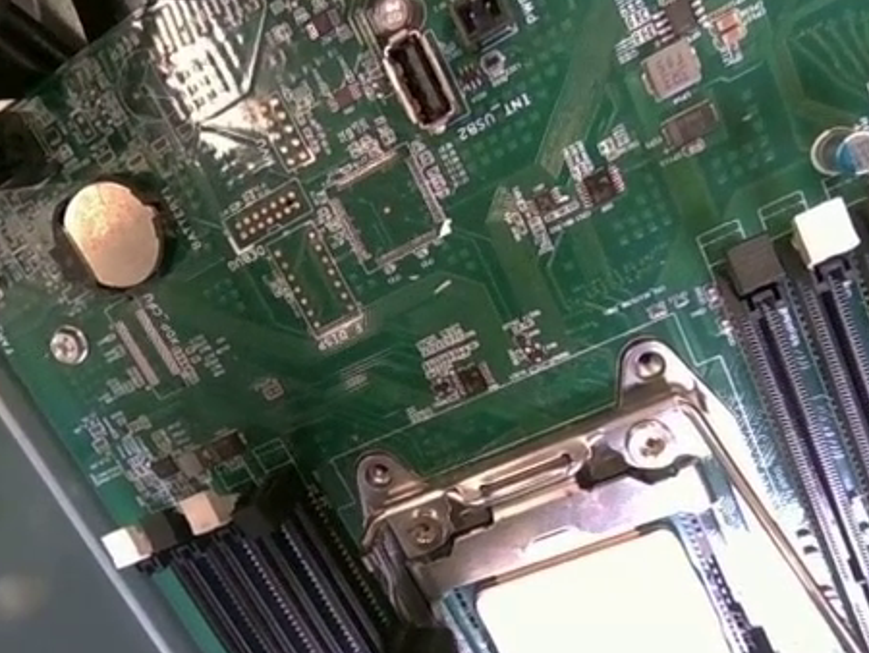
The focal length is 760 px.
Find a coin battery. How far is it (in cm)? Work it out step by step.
Location: (111, 234)
Edge pixels: (75, 195), (153, 272)
Apparent size = √((153 - 75)² + (272 - 195)²) = 110 px
Physical size ≈ 2.1 cm
Distance from the camera = focal length × physical size / apparent size = 760 × 2.1 / 110 = 14.5 cm
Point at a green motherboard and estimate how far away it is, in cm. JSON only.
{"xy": [555, 118], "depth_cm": 12.6}
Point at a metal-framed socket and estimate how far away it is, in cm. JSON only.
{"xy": [516, 503], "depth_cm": 14.8}
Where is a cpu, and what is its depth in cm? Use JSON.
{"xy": [624, 621], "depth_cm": 15.0}
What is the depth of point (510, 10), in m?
0.11
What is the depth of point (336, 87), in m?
0.13
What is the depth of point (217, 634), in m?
0.18
